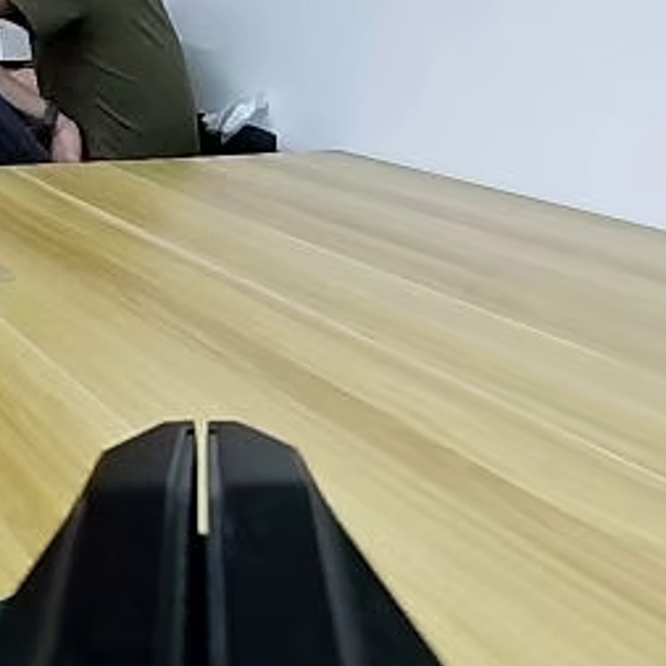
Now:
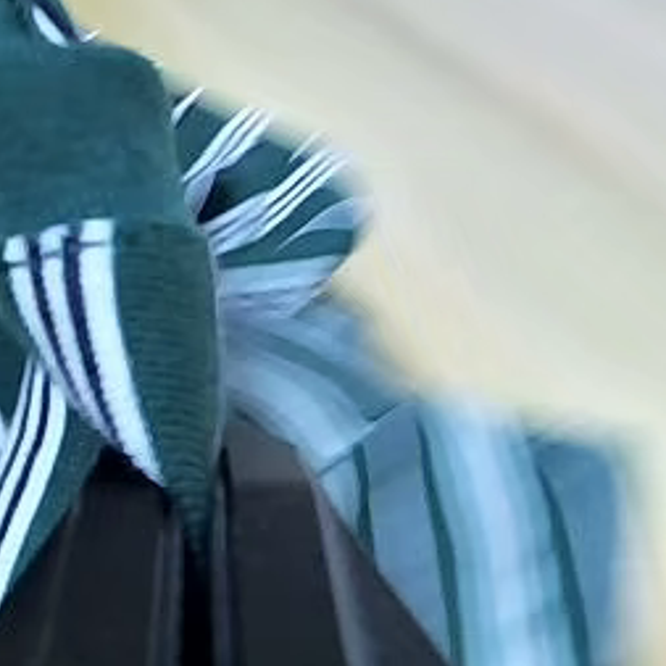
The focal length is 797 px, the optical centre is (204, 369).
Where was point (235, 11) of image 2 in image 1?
[119, 374]
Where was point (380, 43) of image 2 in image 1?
[257, 387]
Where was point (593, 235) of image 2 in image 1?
[489, 580]
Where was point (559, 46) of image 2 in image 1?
[418, 363]
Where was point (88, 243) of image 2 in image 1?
out of view
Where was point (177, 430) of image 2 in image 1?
moved
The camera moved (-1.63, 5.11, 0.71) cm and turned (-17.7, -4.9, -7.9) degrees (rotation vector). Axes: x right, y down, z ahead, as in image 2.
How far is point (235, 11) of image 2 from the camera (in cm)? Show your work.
Same point in image 1: (119, 374)
Lens distortion: small
With the camera's turn undone = (119, 374) rotated by (17.7, 4.9, 7.9) degrees = (203, 114)
Parallax in y = 114 − 11 = 103 px
Pixels from centre = 114 − 369 = -255 px
Depth = (focal length × move down − pixels from centre × move ahead) ÷ parallax = (797 × 5.11 − (-255) × 0.71) ÷ 103 = (4072.67 − (-181.05)) ÷ 103 = 4253.72 ÷ 103 = 41.3 cm
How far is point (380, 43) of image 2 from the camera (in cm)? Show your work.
Same point in image 1: (257, 387)
Lens distortion: small
With the camera's turn undone = (257, 387) rotated by (17.7, 4.9, 7.9) degrees = (344, 147)
Parallax in y = 147 − 43 = 104 px
Pixels from centre = 147 − 369 = -222 px
Depth = (focal length × move down − pixels from centre × move ahead) ÷ parallax = (797 × 5.11 − (-222) × 0.71) ÷ 104 = (4072.67 − (-157.62)) ÷ 104 = 4230.29 ÷ 104 = 40.7 cm
